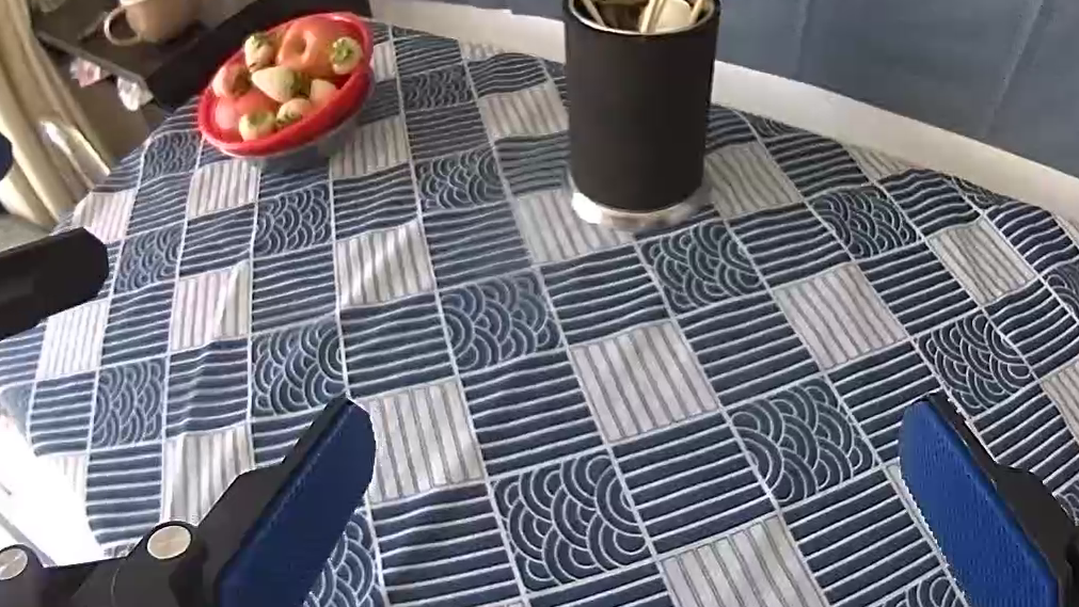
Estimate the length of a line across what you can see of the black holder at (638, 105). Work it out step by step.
Actual span ≈ 9.8 cm
Opposite edges: (567, 110), (707, 113)
Span in the image = √((707 - 567)² + (113 - 110)²) = 140 px
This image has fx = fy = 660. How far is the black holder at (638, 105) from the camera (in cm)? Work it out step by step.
Distance from the camera = focal length · actual span / span in the image = 660 · 9.8 / 140 = 46.2 cm
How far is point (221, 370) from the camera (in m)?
0.39
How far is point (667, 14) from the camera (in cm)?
46.5
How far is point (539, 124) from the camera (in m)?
0.59
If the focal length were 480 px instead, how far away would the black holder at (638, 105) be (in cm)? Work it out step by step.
Distance from the camera = focal length · actual span / span in the image = 480 · 9.8 / 140 = 33.6 cm
